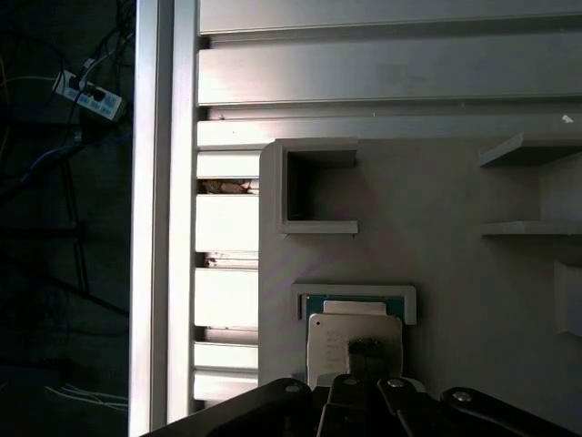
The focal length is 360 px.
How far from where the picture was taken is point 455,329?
172 mm

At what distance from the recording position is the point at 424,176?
175mm

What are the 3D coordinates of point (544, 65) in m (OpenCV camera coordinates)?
(0.124, -0.078, 0.173)

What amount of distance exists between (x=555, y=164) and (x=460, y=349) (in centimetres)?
9.4

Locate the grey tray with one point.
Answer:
[436,274]

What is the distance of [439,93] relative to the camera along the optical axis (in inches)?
7.08

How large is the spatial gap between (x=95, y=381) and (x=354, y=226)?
1220mm

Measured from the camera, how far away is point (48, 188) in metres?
1.097

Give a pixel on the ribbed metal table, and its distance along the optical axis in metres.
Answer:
[228, 223], 0.194 metres

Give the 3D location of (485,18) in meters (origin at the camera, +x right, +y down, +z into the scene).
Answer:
(0.097, -0.103, 0.177)

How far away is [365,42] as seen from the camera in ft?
0.608

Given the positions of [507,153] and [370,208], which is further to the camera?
[370,208]

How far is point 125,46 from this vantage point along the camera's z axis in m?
1.060

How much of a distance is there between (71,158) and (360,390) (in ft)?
4.006

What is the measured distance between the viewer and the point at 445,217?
173 millimetres

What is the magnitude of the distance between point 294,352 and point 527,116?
164 mm

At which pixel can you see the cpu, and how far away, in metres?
(329, 340), 0.164 metres

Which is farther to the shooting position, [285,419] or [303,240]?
[303,240]

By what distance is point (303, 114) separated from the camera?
0.190 meters

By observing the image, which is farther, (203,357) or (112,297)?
(112,297)
